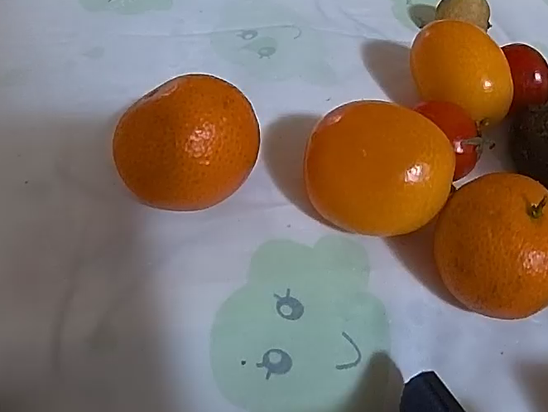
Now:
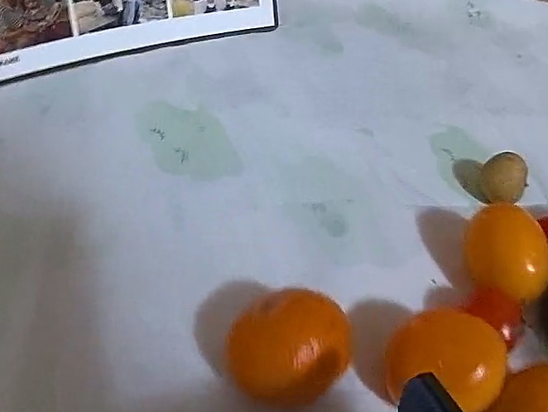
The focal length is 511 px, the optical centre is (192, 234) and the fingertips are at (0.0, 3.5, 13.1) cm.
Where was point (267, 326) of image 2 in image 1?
[155, 112]
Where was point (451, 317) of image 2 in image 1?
[383, 107]
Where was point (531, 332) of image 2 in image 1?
[491, 155]
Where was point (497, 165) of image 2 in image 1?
[455, 0]
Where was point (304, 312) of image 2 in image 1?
[198, 95]
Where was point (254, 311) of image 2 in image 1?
[143, 98]
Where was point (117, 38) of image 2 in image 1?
out of view
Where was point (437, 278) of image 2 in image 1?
[379, 97]
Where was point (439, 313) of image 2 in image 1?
[370, 104]
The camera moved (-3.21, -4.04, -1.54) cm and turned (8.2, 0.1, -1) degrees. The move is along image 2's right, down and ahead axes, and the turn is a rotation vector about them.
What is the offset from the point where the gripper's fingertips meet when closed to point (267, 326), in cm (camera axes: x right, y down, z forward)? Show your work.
In image 1: (155, 112)
Lens distortion: small
With the camera's turn undone = (155, 112) rotated by (-8.2, -0.1, 1) degrees = (156, 187)
Parallax in y = 187 - 326 = -139 px
Pixels from centre = 187 - 234 = -47 px
Depth = (focal length × move down - pixels from centre × move ahead) / parallax = (511 × (-4.04) - (-47) × (-1.54)) / (-139) = (-2064.44 - 72.38) / (-139) = -2136.82 / (-139) = 15.4 cm
Right of the camera = (x - centre x) × depth / focal length = (267 - 192) × 15.4 / 511 = 2.3 cm
Down from the camera = (y - centre y) × depth / focal length = (326 - 234) × 15.4 / 511 = 2.8 cm
Offset = (right, down, depth) - fingertips = (2.3, 2.8, 15.4) - (0.0, 3.5, 13.1) = (2.3, -0.7, 2.3) cm
If I closed now, would that point be between the fingertips? no
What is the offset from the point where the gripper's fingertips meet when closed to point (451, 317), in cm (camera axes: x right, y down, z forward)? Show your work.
In image 1: (383, 107)
Lens distortion: too large to triangulate
Depth ≈ 14.5 cm
Right of the camera ≈ 8.2 cm
Down from the camera ≈ 2.6 cm
Offset = (right, down, depth) - fingertips = (8.2, 2.6, 14.5) - (0.0, 3.5, 13.1) = (8.2, -0.9, 1.4) cm
If I closed now, would that point be between the fingertips? no
